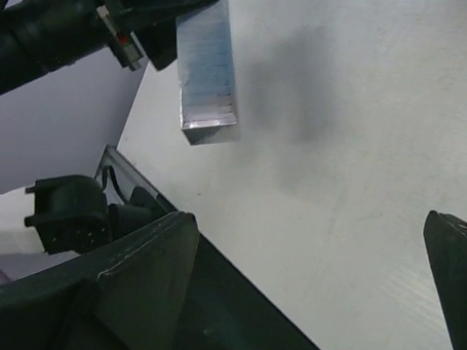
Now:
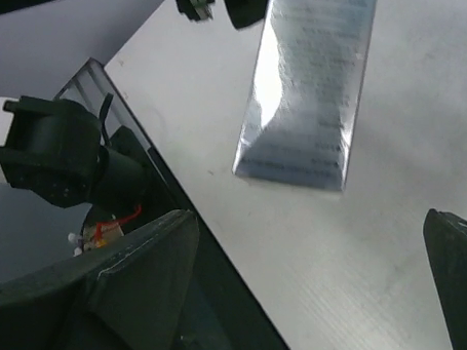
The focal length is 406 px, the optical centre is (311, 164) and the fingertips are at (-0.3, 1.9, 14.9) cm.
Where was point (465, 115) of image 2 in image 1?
[354, 62]
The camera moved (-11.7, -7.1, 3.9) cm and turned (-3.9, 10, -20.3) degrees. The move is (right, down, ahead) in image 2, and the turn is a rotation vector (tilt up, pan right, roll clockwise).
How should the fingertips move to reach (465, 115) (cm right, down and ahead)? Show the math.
Same point in image 1: (354, 62)
Lens distortion: small
Without the rotation = (354, 62) rotated by (3.9, -10, 20.3) degrees = (322, 43)
Parallax in x = 322 - 465 = -143 px
Pixels from centre = 322 - 311 = 11 px
Depth = (focal length * move right - pixels from centre * move ahead) / parallax = (406 * (-11.7) - 11 * 3.9) / (-143) = (-4750.2 - 42.9) / (-143) = -4793.1 / (-143) = 33.5 cm
Right of the camera = (x - centre x) * depth / focal length = (465 - 311) * 33.5 / 406 = 12.7 cm
Down from the camera = (y - centre y) * depth / focal length = (115 - 164) * 33.5 / 406 = -4.0 cm
Offset = (right, down, depth) - fingertips = (12.7, -4.0, 33.5) - (-0.3, 1.9, 14.9) = (13.0, -5.9, 18.6) cm
Between the fingers? no
